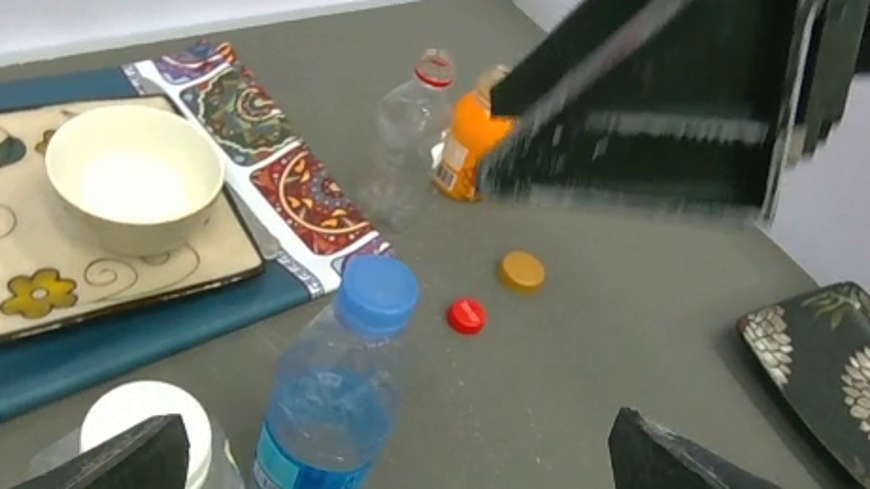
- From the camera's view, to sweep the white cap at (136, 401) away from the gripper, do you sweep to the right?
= no
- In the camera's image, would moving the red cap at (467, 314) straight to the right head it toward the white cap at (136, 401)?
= no
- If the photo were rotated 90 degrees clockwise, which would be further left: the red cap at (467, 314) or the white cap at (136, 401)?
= the white cap
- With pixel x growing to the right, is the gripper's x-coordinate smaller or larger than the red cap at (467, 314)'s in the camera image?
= smaller
